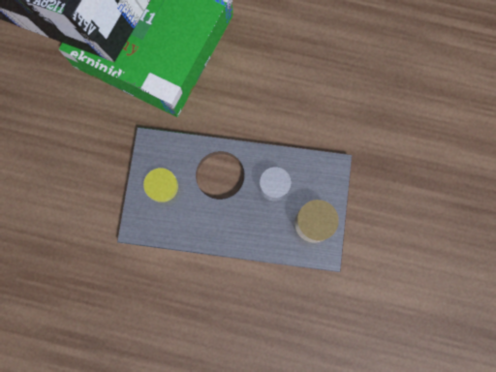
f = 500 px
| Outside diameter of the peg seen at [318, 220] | 24 millimeters |
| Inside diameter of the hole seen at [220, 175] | 31 millimeters |
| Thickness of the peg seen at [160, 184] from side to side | 20 millimeters |
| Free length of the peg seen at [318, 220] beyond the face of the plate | 19 millimeters |
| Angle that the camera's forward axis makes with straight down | 10° |
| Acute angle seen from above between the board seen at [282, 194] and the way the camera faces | 83° |
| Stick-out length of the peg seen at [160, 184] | 7 millimeters |
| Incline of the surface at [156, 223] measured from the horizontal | 0° |
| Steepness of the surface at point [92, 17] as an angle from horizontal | 73° |
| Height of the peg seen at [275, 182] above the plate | 15 millimeters |
